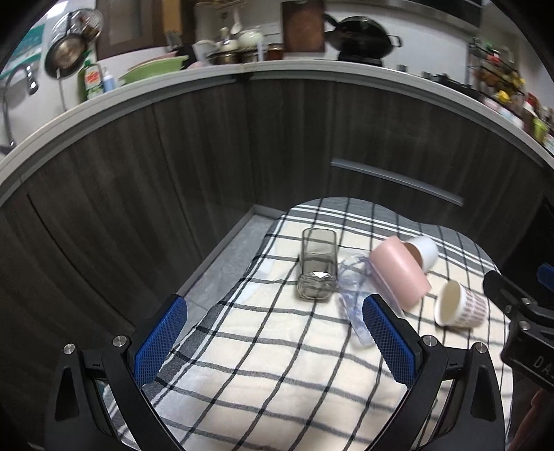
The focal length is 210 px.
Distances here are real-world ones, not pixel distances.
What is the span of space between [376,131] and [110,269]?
0.964 metres

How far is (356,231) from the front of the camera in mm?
418

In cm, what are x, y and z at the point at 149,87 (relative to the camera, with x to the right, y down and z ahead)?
(-32.4, -38.0, 37.6)

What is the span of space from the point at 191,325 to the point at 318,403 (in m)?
0.698

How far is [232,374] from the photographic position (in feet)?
0.753

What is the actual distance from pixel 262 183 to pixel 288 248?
28.08 inches

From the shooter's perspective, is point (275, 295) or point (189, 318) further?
point (189, 318)

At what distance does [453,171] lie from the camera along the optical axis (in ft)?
1.835

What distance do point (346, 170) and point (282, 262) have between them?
1.940 ft

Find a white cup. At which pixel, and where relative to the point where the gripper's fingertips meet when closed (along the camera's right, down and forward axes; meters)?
[425, 250], offset (0.250, -0.009, 0.159)

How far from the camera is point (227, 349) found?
0.839ft

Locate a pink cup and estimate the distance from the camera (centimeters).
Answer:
(398,276), 26.8 centimeters

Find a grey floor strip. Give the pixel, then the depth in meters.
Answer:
(225, 257), 1.017 meters

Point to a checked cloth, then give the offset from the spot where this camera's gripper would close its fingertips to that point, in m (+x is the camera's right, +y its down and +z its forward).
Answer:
(277, 364), offset (0.004, 0.133, 0.110)

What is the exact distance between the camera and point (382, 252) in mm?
291

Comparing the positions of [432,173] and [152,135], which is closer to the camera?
[152,135]

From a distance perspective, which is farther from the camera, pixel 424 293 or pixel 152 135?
pixel 152 135

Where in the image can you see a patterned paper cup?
[461, 305]

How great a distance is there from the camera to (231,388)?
214 mm

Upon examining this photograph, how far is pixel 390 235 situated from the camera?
404 millimetres

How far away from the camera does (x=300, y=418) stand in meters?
0.184

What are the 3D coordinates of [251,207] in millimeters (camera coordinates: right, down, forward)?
(-128, -146, 1137)

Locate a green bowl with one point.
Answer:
[152,68]
